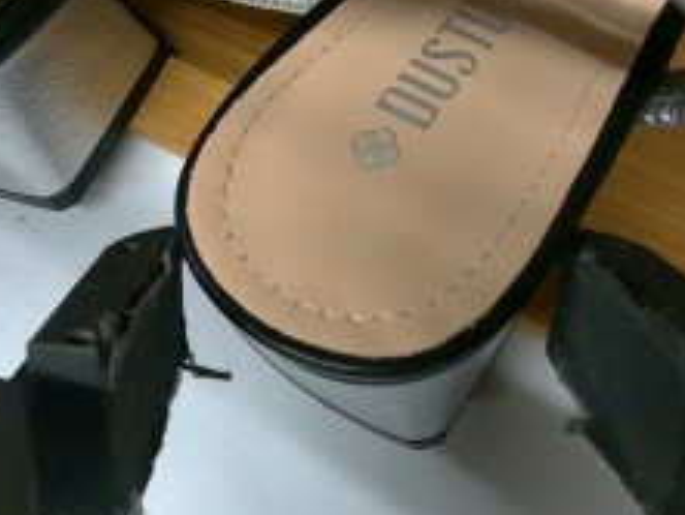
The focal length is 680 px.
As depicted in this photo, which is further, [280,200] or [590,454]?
[590,454]

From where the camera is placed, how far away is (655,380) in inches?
3.10

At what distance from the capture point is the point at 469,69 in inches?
3.96

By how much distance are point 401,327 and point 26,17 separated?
0.09m

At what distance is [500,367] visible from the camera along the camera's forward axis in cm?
14.4

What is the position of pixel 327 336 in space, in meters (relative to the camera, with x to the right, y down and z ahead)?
(-0.002, 0.010, 0.085)

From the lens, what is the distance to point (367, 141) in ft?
0.31

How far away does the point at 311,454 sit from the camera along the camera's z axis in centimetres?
14.3

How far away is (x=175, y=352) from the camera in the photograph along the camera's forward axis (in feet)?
0.30

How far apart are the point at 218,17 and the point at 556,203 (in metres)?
0.11

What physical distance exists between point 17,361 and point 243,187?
0.10m

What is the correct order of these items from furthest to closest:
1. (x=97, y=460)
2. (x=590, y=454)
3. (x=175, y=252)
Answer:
(x=590, y=454), (x=175, y=252), (x=97, y=460)

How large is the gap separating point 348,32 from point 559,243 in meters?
0.04

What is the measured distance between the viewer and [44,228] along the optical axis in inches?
6.49

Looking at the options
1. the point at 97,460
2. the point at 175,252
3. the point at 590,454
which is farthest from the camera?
the point at 590,454

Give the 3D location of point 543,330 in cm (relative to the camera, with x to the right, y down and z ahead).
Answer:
(4.2, 1.5, 14.5)

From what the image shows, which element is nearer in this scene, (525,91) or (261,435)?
(525,91)

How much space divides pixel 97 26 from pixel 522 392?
11.6 centimetres

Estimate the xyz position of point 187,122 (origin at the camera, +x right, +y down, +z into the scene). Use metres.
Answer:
(-0.038, -0.033, 0.161)

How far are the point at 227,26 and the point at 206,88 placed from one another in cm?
1.7

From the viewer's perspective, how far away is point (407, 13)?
10.5 centimetres

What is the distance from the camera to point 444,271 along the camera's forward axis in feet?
0.29

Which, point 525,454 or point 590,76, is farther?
point 525,454
